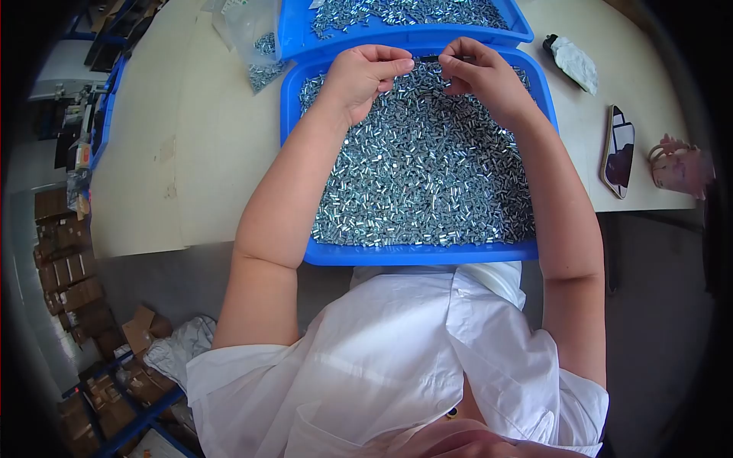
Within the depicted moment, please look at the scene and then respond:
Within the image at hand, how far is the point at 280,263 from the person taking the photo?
0.869ft

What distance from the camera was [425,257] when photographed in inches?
11.91

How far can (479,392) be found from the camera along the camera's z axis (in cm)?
13.8

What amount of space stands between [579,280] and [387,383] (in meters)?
0.23

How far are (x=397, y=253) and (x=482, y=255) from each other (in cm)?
11.6

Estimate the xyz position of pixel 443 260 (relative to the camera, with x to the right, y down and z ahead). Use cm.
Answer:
(10.8, 2.9, 29.8)

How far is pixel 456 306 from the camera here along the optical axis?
0.23m

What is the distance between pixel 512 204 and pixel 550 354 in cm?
19.2

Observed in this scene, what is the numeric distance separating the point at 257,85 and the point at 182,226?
1.095 feet

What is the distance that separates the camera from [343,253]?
0.33 meters

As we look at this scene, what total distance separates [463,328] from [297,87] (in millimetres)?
380

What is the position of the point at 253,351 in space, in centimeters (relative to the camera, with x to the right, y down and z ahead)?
(-8.7, 9.1, 15.9)

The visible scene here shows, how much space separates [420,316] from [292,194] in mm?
181

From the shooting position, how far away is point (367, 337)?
189mm

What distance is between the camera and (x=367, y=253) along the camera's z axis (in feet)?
1.05

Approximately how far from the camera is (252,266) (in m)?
0.25

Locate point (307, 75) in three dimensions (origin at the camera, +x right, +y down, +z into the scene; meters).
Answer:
(-0.081, -0.243, 0.282)

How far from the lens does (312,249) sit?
0.33 meters
